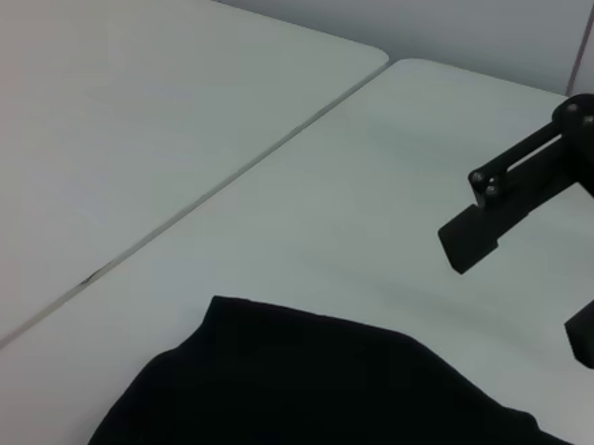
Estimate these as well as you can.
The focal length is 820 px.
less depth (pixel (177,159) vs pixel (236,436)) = pixel (236,436)
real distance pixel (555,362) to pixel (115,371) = 23 centimetres
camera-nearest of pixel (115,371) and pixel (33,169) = pixel (115,371)
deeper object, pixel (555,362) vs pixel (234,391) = pixel (555,362)
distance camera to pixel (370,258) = 51 centimetres
